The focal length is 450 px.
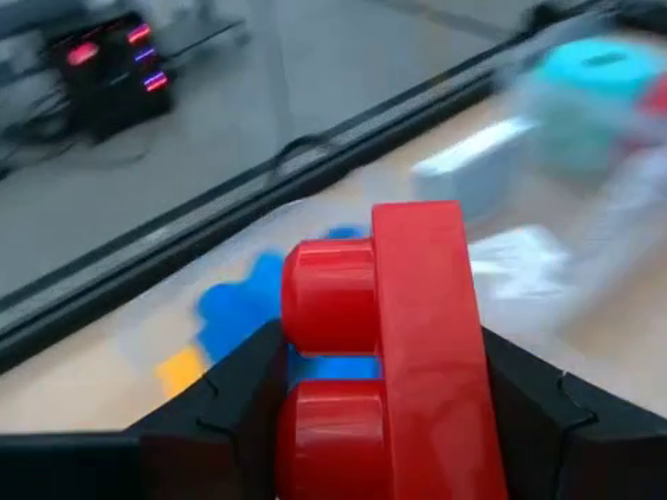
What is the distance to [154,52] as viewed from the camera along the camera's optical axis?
215.1cm

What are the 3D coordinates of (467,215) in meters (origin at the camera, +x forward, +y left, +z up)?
(0.338, -0.100, 0.025)

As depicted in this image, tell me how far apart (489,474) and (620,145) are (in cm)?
32.7

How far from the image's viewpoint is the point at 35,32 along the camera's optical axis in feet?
6.395

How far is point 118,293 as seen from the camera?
0.320 metres

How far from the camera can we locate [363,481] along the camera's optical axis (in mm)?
76

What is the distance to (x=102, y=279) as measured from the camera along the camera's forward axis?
0.319 meters

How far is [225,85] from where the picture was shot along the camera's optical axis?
246.5 centimetres

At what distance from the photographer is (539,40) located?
0.395m

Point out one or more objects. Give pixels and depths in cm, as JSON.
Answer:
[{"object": "red brick", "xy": [402, 364], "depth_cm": 7.9}]

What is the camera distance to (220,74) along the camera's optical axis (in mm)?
2570

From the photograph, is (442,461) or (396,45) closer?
(442,461)

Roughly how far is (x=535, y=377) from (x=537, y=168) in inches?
14.03

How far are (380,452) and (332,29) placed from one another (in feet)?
10.410

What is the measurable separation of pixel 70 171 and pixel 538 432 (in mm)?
2328

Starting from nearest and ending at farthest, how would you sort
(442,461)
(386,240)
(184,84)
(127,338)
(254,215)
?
1. (442,461)
2. (386,240)
3. (127,338)
4. (254,215)
5. (184,84)

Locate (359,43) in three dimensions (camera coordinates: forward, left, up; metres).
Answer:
(2.709, -0.152, 1.237)

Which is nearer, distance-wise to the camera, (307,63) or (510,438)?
(510,438)
